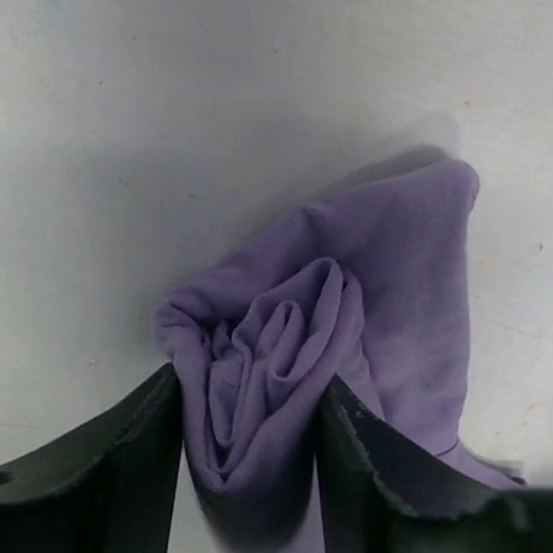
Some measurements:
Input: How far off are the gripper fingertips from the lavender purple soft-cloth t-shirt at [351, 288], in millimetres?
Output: 35
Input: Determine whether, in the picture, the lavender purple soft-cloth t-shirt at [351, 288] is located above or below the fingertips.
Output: above
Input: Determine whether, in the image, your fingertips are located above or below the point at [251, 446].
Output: above
